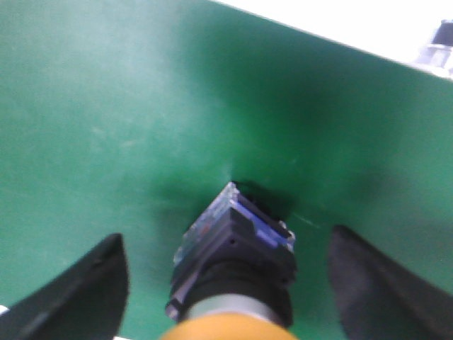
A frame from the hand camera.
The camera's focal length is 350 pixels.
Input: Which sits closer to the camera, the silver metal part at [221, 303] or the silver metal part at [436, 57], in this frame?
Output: The silver metal part at [221, 303].
